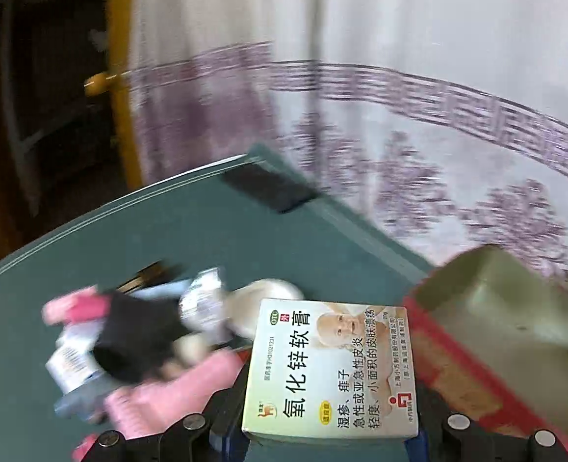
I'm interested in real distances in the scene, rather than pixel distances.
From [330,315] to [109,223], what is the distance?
44.7cm

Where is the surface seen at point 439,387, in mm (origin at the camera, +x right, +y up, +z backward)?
(120, -120, -189)

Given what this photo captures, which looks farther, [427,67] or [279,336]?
[427,67]

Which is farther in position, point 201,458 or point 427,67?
point 427,67

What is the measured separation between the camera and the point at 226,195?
0.48m

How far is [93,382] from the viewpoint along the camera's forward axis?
0.19 metres

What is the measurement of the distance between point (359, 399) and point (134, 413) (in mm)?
190

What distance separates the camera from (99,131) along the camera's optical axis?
8.456 feet

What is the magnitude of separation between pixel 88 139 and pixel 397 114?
3.16 meters

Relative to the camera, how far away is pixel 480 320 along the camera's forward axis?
0.852 feet

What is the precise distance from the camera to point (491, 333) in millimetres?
245

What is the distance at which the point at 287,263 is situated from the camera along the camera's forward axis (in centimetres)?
34.6

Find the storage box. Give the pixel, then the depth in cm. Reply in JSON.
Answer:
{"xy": [519, 333], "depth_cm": 23.9}

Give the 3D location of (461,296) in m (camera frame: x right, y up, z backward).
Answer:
(0.198, -0.068, -0.290)

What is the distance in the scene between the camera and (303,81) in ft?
1.32

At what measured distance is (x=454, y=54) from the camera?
0.731ft

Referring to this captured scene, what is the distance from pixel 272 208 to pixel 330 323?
358mm
